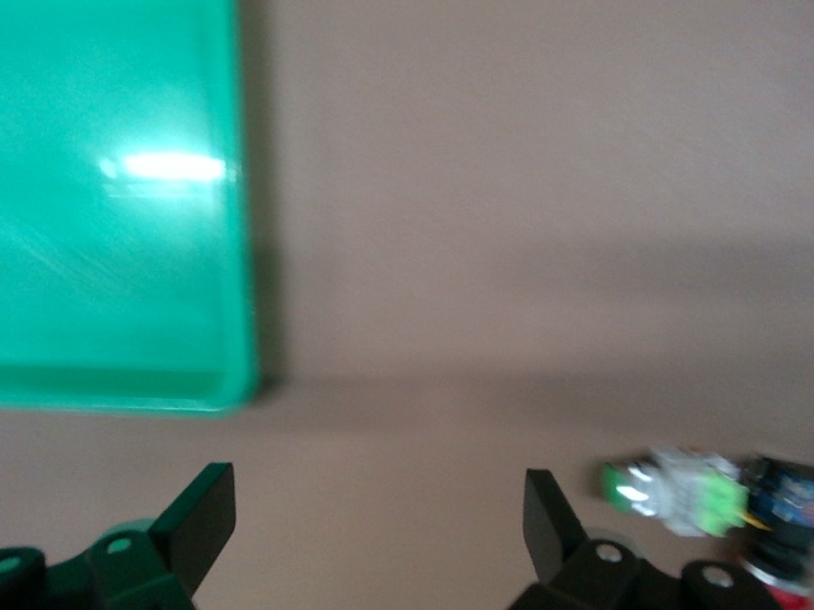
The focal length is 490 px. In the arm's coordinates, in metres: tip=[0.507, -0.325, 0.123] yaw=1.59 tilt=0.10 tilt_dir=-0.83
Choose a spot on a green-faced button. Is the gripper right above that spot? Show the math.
Green-faced button: at (674, 489)
Where the gripper would land: (409, 383)
Error right in the image: about 0.142 m
Error up in the image: about -0.051 m
Image right, in the arm's axes = (cos(yaw), sin(yaw)) = (cos(1.59), sin(1.59)) = (-0.019, 1.000)
Image up, in the arm's axes = (-sin(yaw), cos(yaw)) = (-1.000, -0.019)
Move = error right * image right + error up * image up = 0.142 * (-0.019, 1.000) + (-0.051) * (-1.000, -0.019) = (0.048, 0.143) m
New position = tip + move = (0.507, -0.325) + (0.048, 0.143) = (0.555, -0.182) m
Distance to move = sqrt(0.048^2 + 0.143^2) = 0.151 m
Lined up (within 0.02 m)? 0.151 >= 0.02, so no
